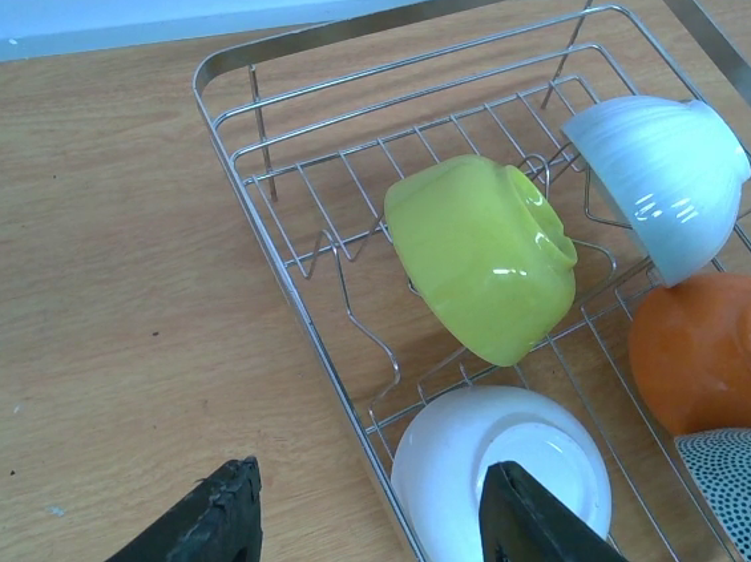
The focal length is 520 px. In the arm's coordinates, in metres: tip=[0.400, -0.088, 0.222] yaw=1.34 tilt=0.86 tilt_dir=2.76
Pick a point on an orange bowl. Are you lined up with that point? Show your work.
Orange bowl: pixel (713, 339)
Going straight down, the gripper lands at: (309, 511)
Offset right in the image ≈ 0.213 m
Offset up in the image ≈ 0.090 m
Image right, in the arm's axes = (cos(yaw), sin(yaw)) = (cos(1.34), sin(1.34)) = (0.229, 0.973)
Image up, in the arm's axes = (-sin(yaw), cos(yaw)) = (-0.973, 0.229)
Move = offset right × image right + offset up × image up = 0.213 × (0.229, 0.973) + 0.090 × (-0.973, 0.229) = (-0.039, 0.228) m
Goal = tip + move = (0.400, -0.088) + (-0.039, 0.228) = (0.361, 0.140) m
Distance to move = √((-0.039)² + 0.228²) = 0.231 m
Lined up (within 0.02 m)? 0.231 ≥ 0.02, so no
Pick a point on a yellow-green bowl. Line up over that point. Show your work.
Yellow-green bowl: pixel (483, 246)
Going straight down, the gripper lands at: (309, 511)
Offset right in the image ≈ 0.062 m
Offset up in the image ≈ 0.106 m
Image right, in the arm's axes = (cos(yaw), sin(yaw)) = (cos(1.34), sin(1.34)) = (0.229, 0.973)
Image up, in the arm's axes = (-sin(yaw), cos(yaw)) = (-0.973, 0.229)
Move = offset right × image right + offset up × image up = 0.062 × (0.229, 0.973) + 0.106 × (-0.973, 0.229) = (-0.089, 0.085) m
Goal = tip + move = (0.400, -0.088) + (-0.089, 0.085) = (0.311, -0.003) m
Distance to move = √((-0.089)² + 0.085²) = 0.123 m
Lined up to begin with (within 0.02 m)? 0.123 ≥ 0.02, so no
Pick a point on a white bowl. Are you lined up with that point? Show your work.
White bowl: pixel (669, 162)
Going straight down, the gripper lands at: (309, 511)
Offset right in the image ≈ 0.165 m
Offset up in the image ≈ 0.163 m
Image right, in the arm's axes = (cos(yaw), sin(yaw)) = (cos(1.34), sin(1.34)) = (0.229, 0.973)
Image up, in the arm's axes = (-sin(yaw), cos(yaw)) = (-0.973, 0.229)
Move = offset right × image right + offset up × image up = 0.165 × (0.229, 0.973) + 0.163 × (-0.973, 0.229) = (-0.121, 0.198) m
Goal = tip + move = (0.400, -0.088) + (-0.121, 0.198) = (0.279, 0.110) m
Distance to move = √((-0.121)² + 0.198²) = 0.232 m
Lined up (within 0.02 m)? 0.232 ≥ 0.02, so no
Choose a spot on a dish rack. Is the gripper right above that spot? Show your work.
Dish rack: pixel (311, 156)
Going straight down, the gripper lands at: (309, 511)
Offset right in the image ≈ -0.012 m
Offset up in the image ≈ 0.236 m
Image right, in the arm's axes = (cos(yaw), sin(yaw)) = (cos(1.34), sin(1.34)) = (0.229, 0.973)
Image up, in the arm's axes = (-sin(yaw), cos(yaw)) = (-0.973, 0.229)
Move = offset right × image right + offset up × image up = -0.012 × (0.229, 0.973) + 0.236 × (-0.973, 0.229) = (-0.232, 0.042) m
Goal = tip + move = (0.400, -0.088) + (-0.232, 0.042) = (0.168, -0.046) m
Distance to move = √((-0.232)² + 0.042²) = 0.236 m
Lined up (within 0.02 m)? 0.236 ≥ 0.02, so no
